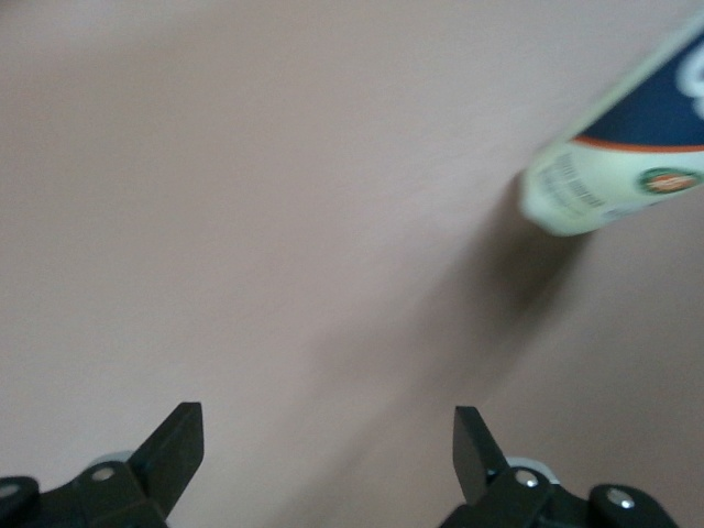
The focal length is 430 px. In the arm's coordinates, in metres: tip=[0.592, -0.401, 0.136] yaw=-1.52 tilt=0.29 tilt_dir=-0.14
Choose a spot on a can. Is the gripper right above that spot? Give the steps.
Can: at (616, 165)
Going straight down, the gripper lands at: (331, 395)
Gap right in the image ≈ 0.163 m
Gap up in the image ≈ 0.129 m
Image right, in the arm's axes = (cos(yaw), sin(yaw)) = (cos(-1.52), sin(-1.52)) = (0.051, -0.999)
Image up, in the arm's axes = (-sin(yaw), cos(yaw)) = (0.999, 0.051)
Move = gap right × image right + gap up × image up = 0.163 × (0.051, -0.999) + 0.129 × (0.999, 0.051) = (0.137, -0.156) m
Goal = tip + move = (0.592, -0.401) + (0.137, -0.156) = (0.729, -0.557) m
Length of the move = √(0.137² + (-0.156)²) = 0.208 m
Lined up (within 0.02 m)? 0.208 ≥ 0.02, so no
